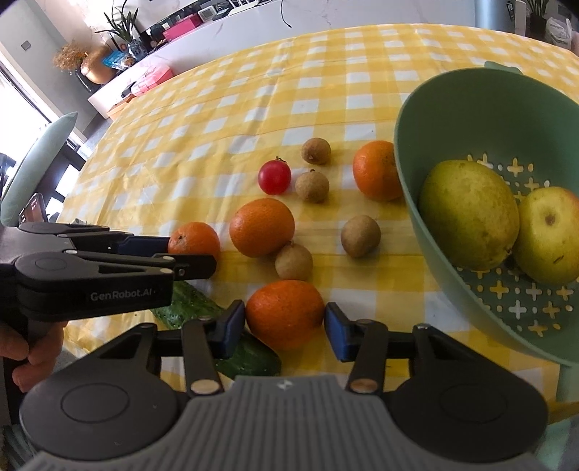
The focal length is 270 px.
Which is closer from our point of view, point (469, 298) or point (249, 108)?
point (469, 298)

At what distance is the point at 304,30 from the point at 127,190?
154.0cm

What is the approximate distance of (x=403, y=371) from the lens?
0.14m

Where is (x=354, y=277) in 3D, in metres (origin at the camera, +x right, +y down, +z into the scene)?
(0.046, 0.022, 0.178)

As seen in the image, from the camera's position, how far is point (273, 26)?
1.24m

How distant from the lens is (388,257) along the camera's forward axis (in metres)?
0.18

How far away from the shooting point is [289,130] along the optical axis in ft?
0.89

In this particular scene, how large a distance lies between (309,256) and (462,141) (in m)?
0.15

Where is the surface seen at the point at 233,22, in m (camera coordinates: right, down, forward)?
(-0.316, -1.349, 1.222)

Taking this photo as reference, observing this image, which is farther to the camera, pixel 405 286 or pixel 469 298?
pixel 405 286

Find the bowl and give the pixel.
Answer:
[412,201]

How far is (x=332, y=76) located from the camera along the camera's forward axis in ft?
0.99

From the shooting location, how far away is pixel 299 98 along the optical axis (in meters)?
0.30

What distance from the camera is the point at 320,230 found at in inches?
8.03

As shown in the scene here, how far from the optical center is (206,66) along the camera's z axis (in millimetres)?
473

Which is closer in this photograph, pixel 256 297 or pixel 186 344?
pixel 186 344

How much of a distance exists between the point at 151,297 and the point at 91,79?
2.57 metres

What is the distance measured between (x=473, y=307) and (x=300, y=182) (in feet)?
0.51
